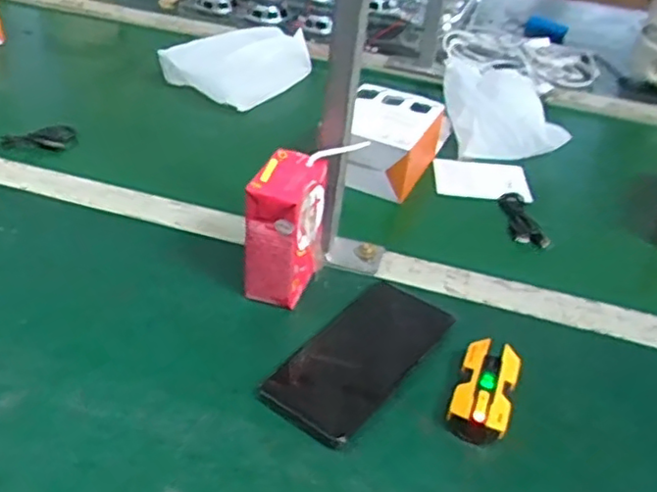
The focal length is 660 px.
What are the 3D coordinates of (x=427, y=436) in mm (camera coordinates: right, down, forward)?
(66, 128, 442)

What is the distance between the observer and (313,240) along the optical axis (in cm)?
53.3

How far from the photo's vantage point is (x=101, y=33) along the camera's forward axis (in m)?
1.096

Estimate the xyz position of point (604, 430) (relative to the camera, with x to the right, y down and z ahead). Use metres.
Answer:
(0.196, 0.131, 0.468)

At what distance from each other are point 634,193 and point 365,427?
65.5cm

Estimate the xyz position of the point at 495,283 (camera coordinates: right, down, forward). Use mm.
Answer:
(146, 33, 577)

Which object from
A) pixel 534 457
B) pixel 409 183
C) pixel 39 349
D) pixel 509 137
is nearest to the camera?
pixel 534 457

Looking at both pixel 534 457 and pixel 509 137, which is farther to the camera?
pixel 509 137

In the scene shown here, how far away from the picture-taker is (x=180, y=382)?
1.568 feet

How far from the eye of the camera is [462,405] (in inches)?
17.44

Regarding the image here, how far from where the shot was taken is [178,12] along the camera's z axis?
3.522ft

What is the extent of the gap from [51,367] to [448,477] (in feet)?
0.949

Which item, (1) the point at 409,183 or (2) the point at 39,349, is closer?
(2) the point at 39,349

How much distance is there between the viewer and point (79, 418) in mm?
441

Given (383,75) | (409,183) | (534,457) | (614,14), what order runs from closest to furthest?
1. (534,457)
2. (409,183)
3. (383,75)
4. (614,14)

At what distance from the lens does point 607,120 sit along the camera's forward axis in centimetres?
91.4

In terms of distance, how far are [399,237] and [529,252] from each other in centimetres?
13.5

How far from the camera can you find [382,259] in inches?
23.12

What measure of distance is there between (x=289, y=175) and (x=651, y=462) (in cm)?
32.2

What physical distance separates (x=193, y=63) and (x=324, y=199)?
0.381 m

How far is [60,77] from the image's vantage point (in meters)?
1.196

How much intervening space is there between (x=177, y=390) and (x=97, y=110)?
88.7cm

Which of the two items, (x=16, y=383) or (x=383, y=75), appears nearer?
(x=16, y=383)
